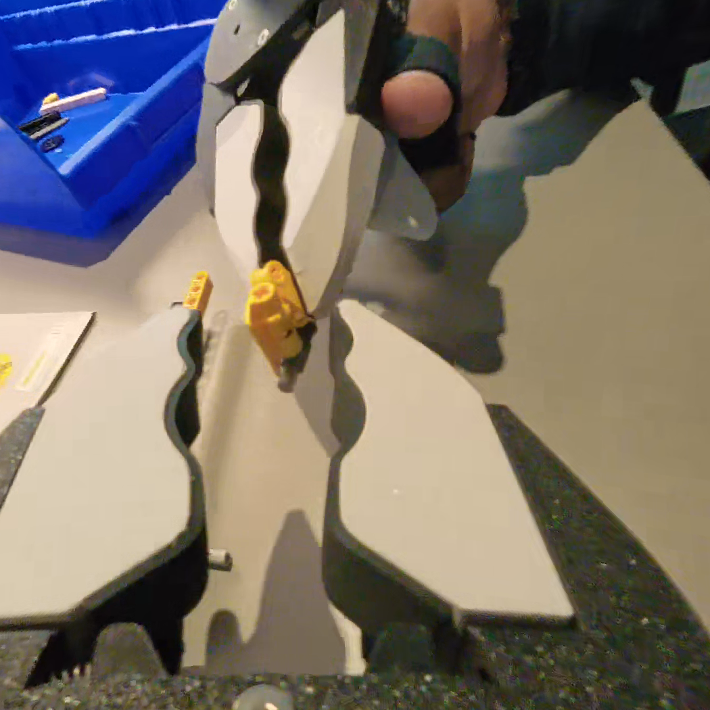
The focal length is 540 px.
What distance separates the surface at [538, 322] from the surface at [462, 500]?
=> Looks like 161 millimetres.
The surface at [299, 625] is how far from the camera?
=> About 166 millimetres.
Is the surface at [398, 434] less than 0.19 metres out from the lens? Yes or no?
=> Yes
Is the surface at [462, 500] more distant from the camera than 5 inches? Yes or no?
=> No
